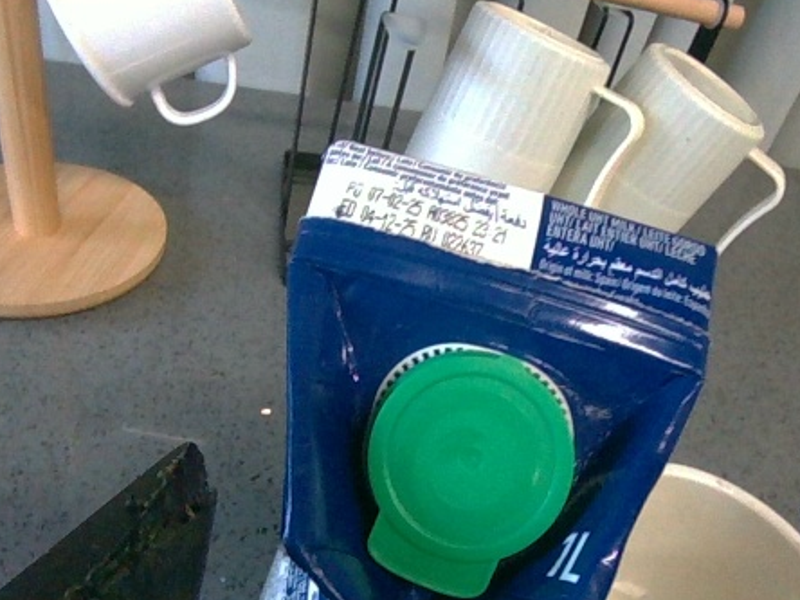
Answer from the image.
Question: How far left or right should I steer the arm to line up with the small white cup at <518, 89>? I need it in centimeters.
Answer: 3.1 right

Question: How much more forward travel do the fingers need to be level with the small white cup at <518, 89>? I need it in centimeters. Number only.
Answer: 26.1

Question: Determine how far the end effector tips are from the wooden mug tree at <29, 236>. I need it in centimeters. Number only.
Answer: 34.5

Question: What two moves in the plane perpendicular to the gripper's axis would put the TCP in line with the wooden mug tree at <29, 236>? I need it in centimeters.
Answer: 21.4 left; 8.4 down

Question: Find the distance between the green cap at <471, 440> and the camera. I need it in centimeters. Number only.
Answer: 10.4

